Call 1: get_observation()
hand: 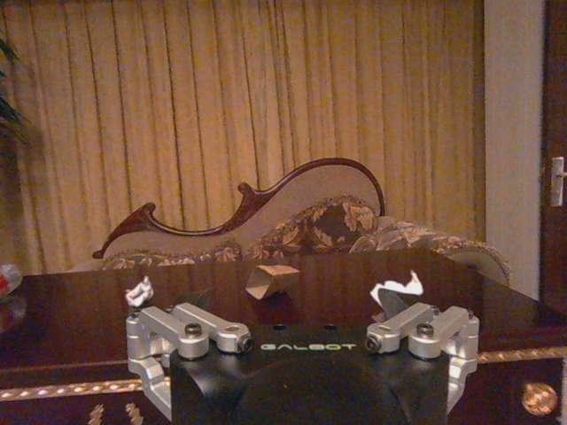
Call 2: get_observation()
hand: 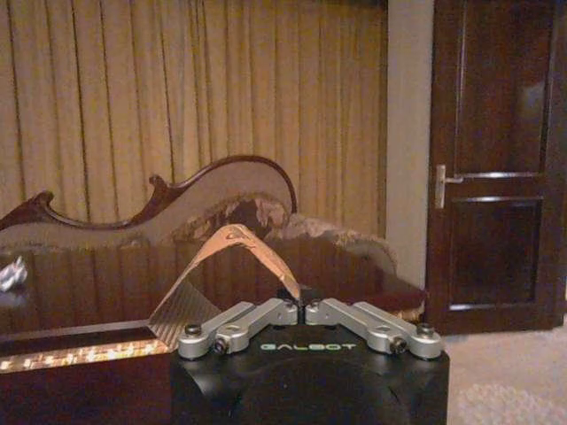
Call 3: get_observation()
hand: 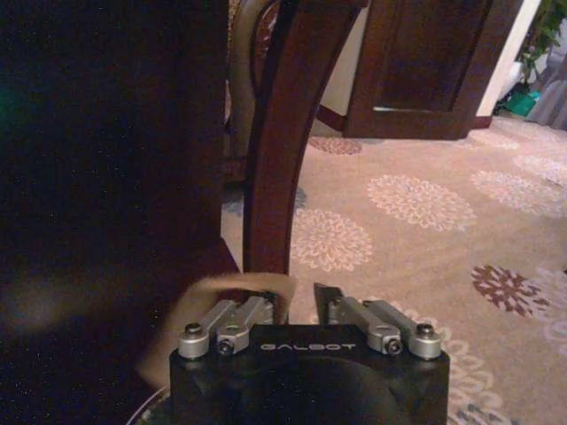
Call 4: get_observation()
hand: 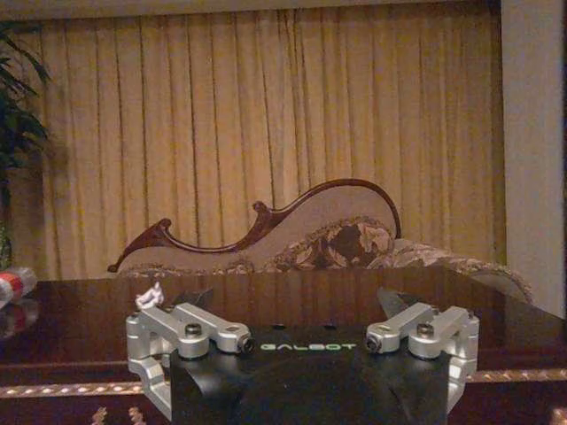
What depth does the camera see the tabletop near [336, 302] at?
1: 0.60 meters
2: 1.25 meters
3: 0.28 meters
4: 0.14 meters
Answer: 1: 0.60 meters
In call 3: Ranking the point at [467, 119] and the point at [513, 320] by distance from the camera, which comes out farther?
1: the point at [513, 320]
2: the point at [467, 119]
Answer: 2: the point at [467, 119]
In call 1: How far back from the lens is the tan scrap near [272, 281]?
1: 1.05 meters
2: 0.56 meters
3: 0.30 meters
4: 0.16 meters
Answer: 2: 0.56 meters
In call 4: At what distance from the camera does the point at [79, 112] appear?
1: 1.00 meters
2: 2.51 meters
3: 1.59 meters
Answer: 2: 2.51 meters
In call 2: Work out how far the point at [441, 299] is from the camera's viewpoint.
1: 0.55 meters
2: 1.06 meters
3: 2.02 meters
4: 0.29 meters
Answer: 3: 2.02 meters
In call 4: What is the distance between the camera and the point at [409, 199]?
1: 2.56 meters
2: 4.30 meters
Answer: 1: 2.56 meters
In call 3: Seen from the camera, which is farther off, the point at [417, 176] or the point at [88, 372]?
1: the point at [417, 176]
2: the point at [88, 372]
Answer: 1: the point at [417, 176]
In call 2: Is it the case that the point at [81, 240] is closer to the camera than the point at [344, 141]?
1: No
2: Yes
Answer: 2: Yes
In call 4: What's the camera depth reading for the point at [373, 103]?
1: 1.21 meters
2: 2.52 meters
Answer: 2: 2.52 meters
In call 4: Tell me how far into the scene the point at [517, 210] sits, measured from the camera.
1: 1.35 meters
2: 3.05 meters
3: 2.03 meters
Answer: 3: 2.03 meters
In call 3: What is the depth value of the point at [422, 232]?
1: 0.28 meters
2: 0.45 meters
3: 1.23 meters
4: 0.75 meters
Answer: 3: 1.23 meters
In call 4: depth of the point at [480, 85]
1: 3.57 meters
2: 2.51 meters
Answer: 2: 2.51 meters
